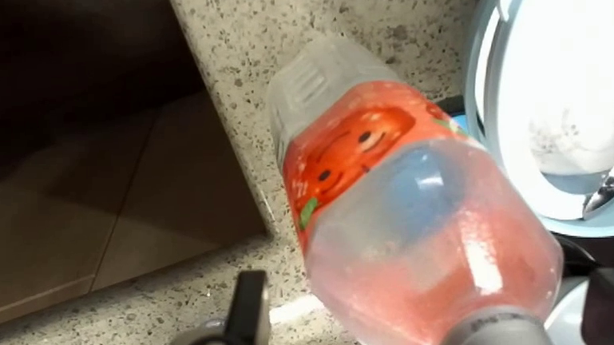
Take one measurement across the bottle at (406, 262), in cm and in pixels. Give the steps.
Real span ≈ 7.2 cm
Endpoints: (344, 326), (499, 170)
Span in pixels = √((499 − 344)² + (326 − 170)²) = 220 px
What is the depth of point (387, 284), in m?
0.181
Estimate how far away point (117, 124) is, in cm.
114.9
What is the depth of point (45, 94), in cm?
118.8
